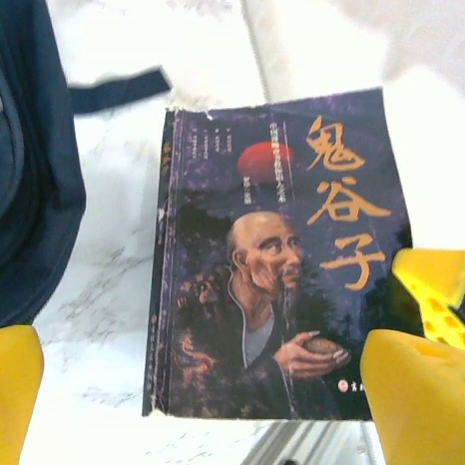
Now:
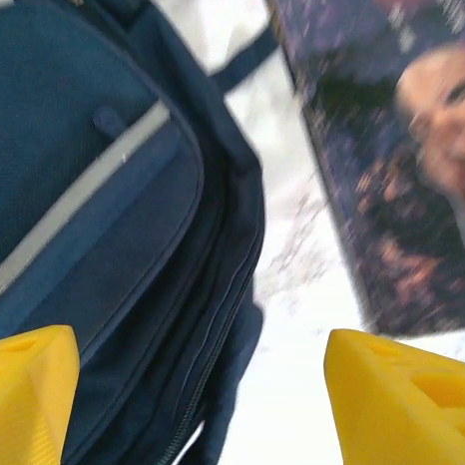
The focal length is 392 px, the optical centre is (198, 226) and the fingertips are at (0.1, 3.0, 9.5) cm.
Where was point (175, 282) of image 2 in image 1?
out of view
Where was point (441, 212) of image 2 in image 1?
[232, 322]
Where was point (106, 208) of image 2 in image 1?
out of view
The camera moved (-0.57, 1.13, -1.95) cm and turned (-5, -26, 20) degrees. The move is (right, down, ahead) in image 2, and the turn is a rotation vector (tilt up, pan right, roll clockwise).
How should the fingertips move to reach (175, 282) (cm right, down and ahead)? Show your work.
Same point in image 1: out of view, so can't triangulate
Depth ≈ 20.5 cm
Right of the camera = (x - centre x) * depth / focal length = (175 - 198) * 20.5 / 392 = -1.2 cm
Down from the camera = (y - centre y) * depth / focal length = (282 - 226) * 20.5 / 392 = 2.9 cm
Offset = (right, down, depth) - fingertips = (-1.2, 2.9, 20.5) - (0.1, 3.0, 9.5) = (-1.3, -0.1, 11.0) cm
Would closing now pinch that exact spot? no
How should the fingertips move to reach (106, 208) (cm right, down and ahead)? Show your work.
Same point in image 1: out of view, so can't triangulate
Depth ≈ 19.0 cm
Right of the camera = (x - centre x) * depth / focal length = (106 - 198) * 19.0 / 392 = -4.5 cm
Down from the camera = (y - centre y) * depth / focal length = (208 - 226) * 19.0 / 392 = -0.9 cm
Offset = (right, down, depth) - fingertips = (-4.5, -0.9, 19.0) - (0.1, 3.0, 9.5) = (-4.6, -3.9, 9.5) cm
Would closing now pinch that exact spot? no
